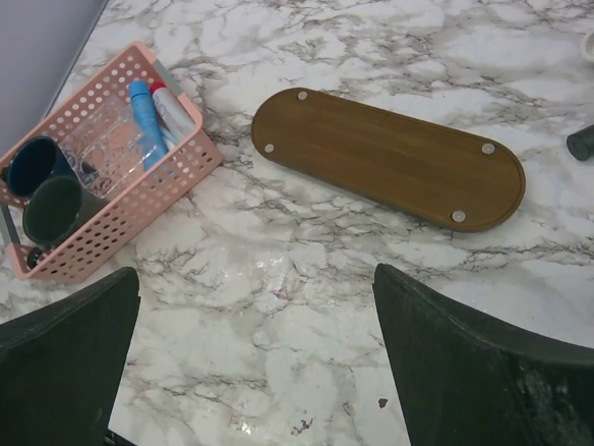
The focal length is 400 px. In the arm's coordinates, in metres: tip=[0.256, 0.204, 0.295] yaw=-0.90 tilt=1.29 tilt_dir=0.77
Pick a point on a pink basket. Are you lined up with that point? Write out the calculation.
Pink basket: at (159, 186)
Going straight down, the gripper lands at: (364, 346)
Error right in the picture ≈ -0.220 m
Error up in the picture ≈ 0.192 m
Picture right, in the arm's axes = (cos(yaw), sin(yaw)) = (cos(-0.90), sin(-0.90)) = (0.622, -0.783)
Picture up, in the arm's axes = (-sin(yaw), cos(yaw)) = (0.783, 0.622)
Move = error right * picture right + error up * picture up = -0.220 * (0.622, -0.783) + 0.192 * (0.783, 0.622) = (0.013, 0.292) m
Goal = tip + move = (0.256, 0.204) + (0.013, 0.292) = (0.269, 0.496) m
Length of the move = sqrt(0.013^2 + 0.292^2) = 0.292 m
Lined up (within 0.02 m)? 0.292 >= 0.02, so no
